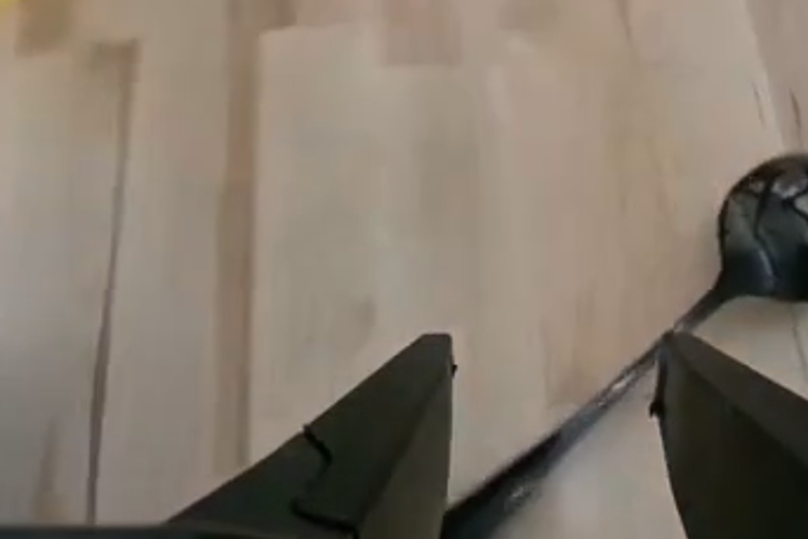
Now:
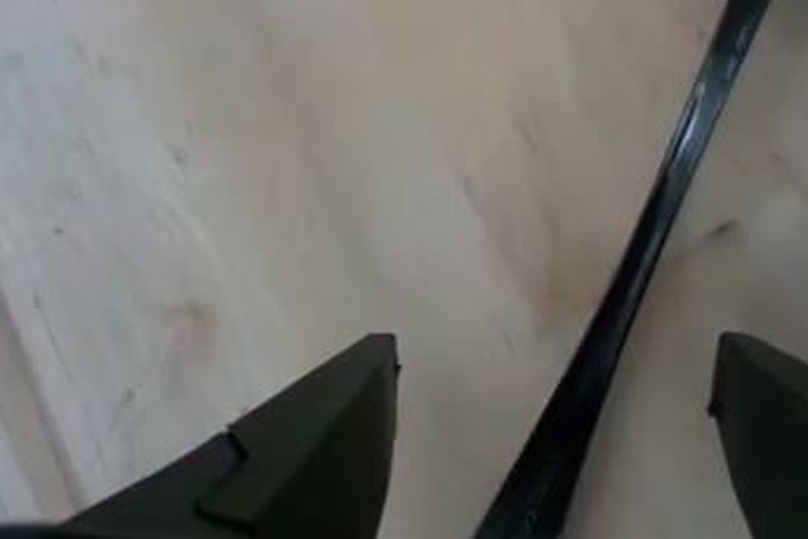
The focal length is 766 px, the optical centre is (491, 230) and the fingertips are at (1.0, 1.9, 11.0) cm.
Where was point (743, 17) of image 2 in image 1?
[707, 307]
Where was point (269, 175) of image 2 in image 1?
[437, 259]
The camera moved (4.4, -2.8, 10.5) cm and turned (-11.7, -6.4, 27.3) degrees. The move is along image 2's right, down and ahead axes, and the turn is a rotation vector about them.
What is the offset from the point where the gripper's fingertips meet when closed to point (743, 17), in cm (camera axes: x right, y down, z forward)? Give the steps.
Match in image 1: (707, 307)
Lens distortion: small
Corrected for the turn = (707, 307) rotated by (11.7, 6.4, -27.3) degrees = (778, 21)
Parallax in x = 778 - 743 = 35 px
Pixels from centre = 778 - 491 = 287 px
Depth = (focal length * move right - pixels from centre * move ahead) / parallax = (766 * 4.4 - 287 * 10.5) / 35 = (3370.4 - 3013.5) / 35 = 356.9 / 35 = 10.2 cm
Right of the camera = (x - centre x) * depth / focal length = (743 - 491) * 10.2 / 766 = 3.4 cm
Down from the camera = (y - centre y) * depth / focal length = (17 - 230) * 10.2 / 766 = -2.8 cm
Offset = (right, down, depth) - fingertips = (3.4, -2.8, 10.2) - (1.0, 1.9, 11.0) = (2.4, -4.7, -0.8) cm
Between the fingers? no
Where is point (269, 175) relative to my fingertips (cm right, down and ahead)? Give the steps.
Match in image 1: (437, 259)
Lens distortion: small
Corrected for the turn = (437, 259) rotated by (11.7, 6.4, -27.3) degrees = (502, 109)
Parallax in x = 502 - 269 = 233 px
Pixels from centre = 502 - 491 = 11 px
Depth = (focal length * move right - pixels from centre * move ahead) / parallax = (766 * 4.4 - 11 * 10.5) / 233 = (3370.4 - 115.5) / 233 = 3254.9 / 233 = 14.0 cm
Right of the camera = (x - centre x) * depth / focal length = (269 - 491) * 14.0 / 766 = -4.1 cm
Down from the camera = (y - centre y) * depth / focal length = (175 - 230) * 14.0 / 766 = -1.0 cm
Offset = (right, down, depth) - fingertips = (-4.1, -1.0, 14.0) - (1.0, 1.9, 11.0) = (-5.1, -2.9, 3.0) cm
Between the fingers? no
